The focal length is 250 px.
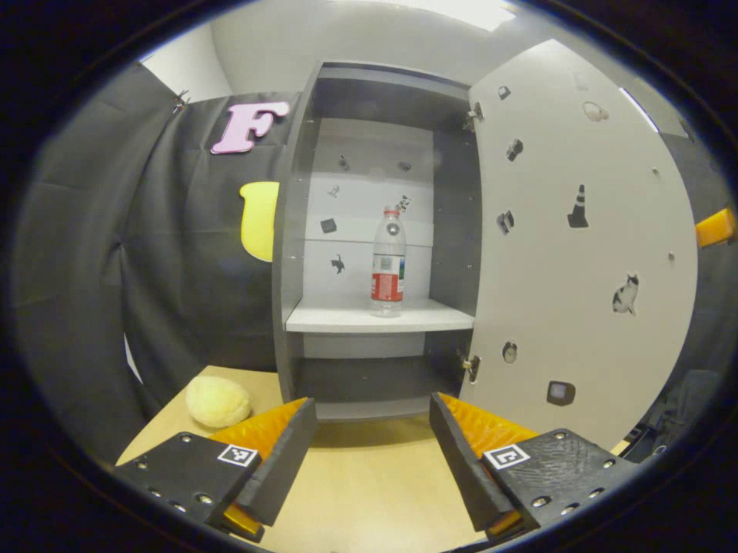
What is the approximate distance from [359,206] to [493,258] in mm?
404

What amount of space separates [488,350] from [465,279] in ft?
0.60

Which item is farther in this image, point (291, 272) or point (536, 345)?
point (291, 272)

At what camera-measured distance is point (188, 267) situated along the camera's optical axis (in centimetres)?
68.1

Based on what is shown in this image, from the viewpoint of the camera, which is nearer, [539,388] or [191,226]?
[539,388]

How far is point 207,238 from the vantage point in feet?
2.29

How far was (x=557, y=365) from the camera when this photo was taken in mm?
231

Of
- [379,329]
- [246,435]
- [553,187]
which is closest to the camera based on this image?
[246,435]

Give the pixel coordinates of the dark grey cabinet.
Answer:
(291, 253)

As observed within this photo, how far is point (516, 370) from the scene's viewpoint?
1.003 ft

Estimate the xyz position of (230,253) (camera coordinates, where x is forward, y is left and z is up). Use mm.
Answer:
(721, 458, 90)

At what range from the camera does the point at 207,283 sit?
0.70m

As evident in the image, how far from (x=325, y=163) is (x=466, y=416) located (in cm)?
71.4

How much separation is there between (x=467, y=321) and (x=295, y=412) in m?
0.39

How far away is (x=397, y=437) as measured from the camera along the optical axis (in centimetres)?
48.4

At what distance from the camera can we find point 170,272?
25.86 inches

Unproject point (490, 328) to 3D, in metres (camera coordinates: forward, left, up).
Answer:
(0.386, -0.212, -0.102)

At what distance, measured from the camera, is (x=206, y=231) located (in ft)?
2.27
